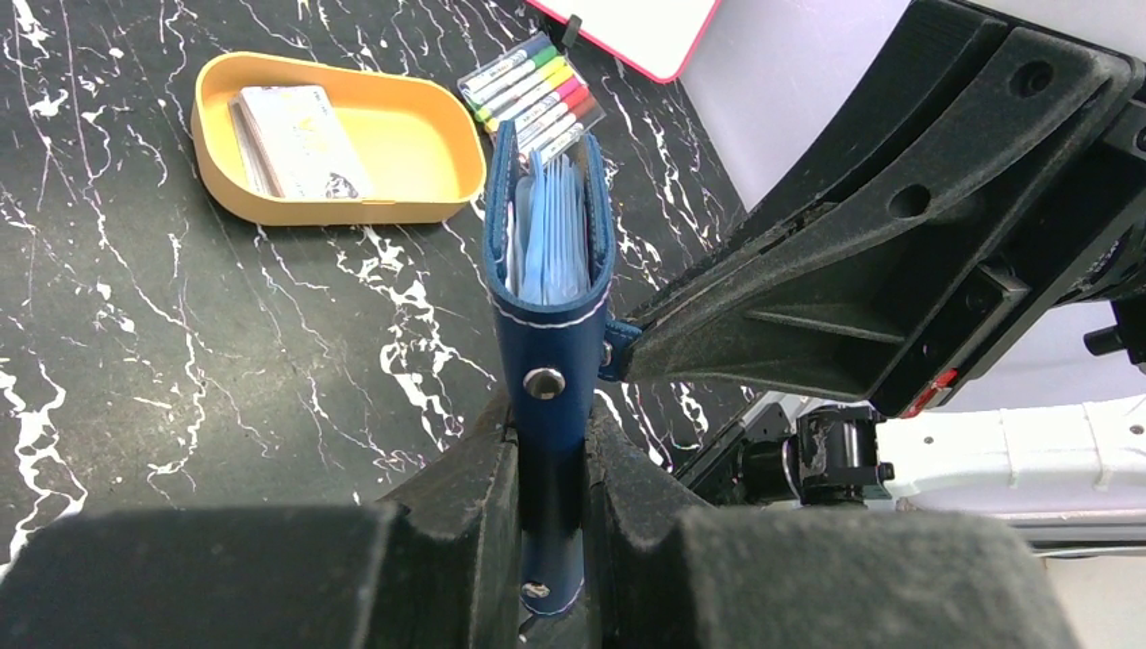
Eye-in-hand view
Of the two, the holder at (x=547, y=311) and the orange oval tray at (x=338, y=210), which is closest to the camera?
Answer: the holder
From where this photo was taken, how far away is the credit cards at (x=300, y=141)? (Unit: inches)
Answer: 15.0 in
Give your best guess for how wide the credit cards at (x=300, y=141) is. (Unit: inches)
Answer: 2.7 in
